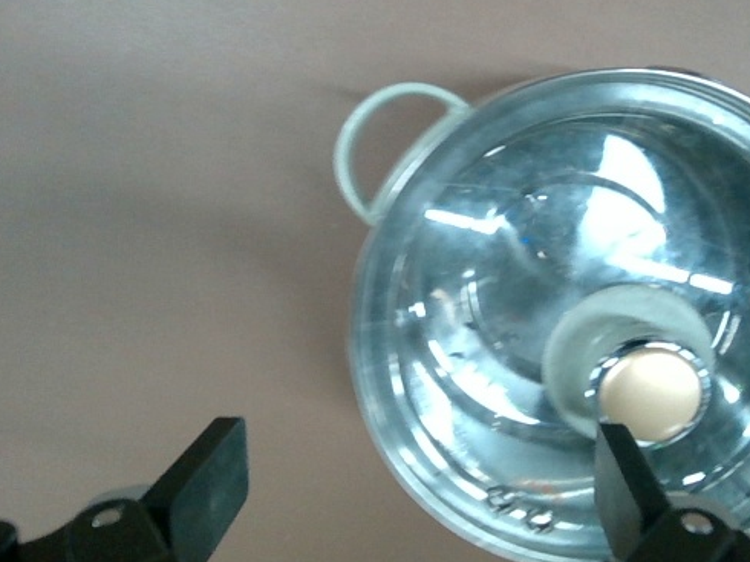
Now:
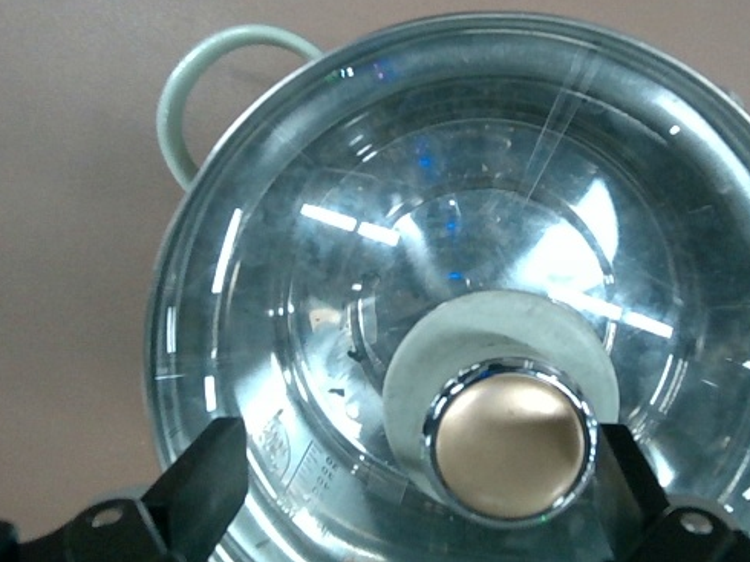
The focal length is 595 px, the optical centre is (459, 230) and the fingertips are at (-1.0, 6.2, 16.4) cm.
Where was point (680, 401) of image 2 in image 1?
[737, 343]
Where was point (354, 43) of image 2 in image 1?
[488, 101]
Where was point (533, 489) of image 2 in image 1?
[671, 421]
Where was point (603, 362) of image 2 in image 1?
[702, 329]
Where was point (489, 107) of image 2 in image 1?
[566, 123]
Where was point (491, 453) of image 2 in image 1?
[641, 400]
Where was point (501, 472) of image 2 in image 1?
[649, 412]
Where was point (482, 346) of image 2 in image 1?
[619, 326]
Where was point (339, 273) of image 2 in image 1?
[454, 263]
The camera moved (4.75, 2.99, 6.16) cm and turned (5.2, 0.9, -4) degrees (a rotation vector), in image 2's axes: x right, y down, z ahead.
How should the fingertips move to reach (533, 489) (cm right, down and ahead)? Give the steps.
Same point in image 1: (671, 421)
Lens distortion: small
Corrected for the turn = (671, 421) rotated by (-5.2, -0.9, 4) degrees = (652, 496)
Parallax in x = 652 - 533 = 119 px
Pixels from centre = 652 - 459 = 193 px
Depth = (focal length * move right - pixels from centre * move ahead) / parallax = (595 * 4.75 - 193 * 6.16) / 119 = (2826.25 - 1188.88) / 119 = 1637.37 / 119 = 13.8 cm
Right of the camera = (x - centre x) * depth / focal length = (533 - 459) * 13.8 / 595 = 1.7 cm
Down from the camera = (y - centre y) * depth / focal length = (489 - 230) * 13.8 / 595 = 6.0 cm
Offset = (right, down, depth) - fingertips = (1.7, 6.0, 13.8) - (-1.0, 6.2, 16.4) = (2.7, -0.2, -2.6) cm
Between the fingers? maybe
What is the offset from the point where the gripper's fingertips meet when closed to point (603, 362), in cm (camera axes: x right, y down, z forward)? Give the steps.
Same point in image 1: (702, 329)
Lens distortion: small
Corrected for the turn = (702, 329) rotated by (-5.2, -0.9, 4) degrees = (687, 401)
Parallax in x = 687 - 603 = 84 px
Pixels from centre = 687 - 459 = 228 px
Depth = (focal length * move right - pixels from centre * move ahead) / parallax = (595 * 4.75 - 228 * 6.16) / 84 = (2826.25 - 1404.48) / 84 = 1421.77 / 84 = 16.9 cm
Right of the camera = (x - centre x) * depth / focal length = (603 - 459) * 16.9 / 595 = 4.1 cm
Down from the camera = (y - centre y) * depth / focal length = (362 - 230) * 16.9 / 595 = 3.7 cm
Offset = (right, down, depth) - fingertips = (4.1, 3.7, 16.9) - (-1.0, 6.2, 16.4) = (5.1, -2.5, 0.5) cm
Between the fingers? no
